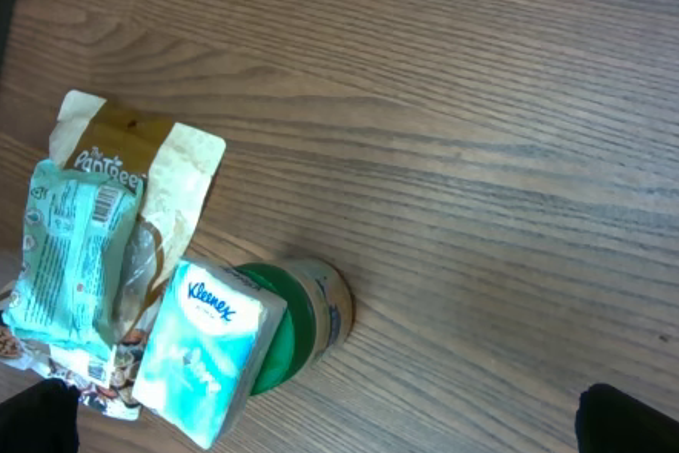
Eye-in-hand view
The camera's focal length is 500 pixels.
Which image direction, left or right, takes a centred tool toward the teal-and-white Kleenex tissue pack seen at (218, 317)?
Left.
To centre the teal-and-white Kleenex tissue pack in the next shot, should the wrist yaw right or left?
Left.
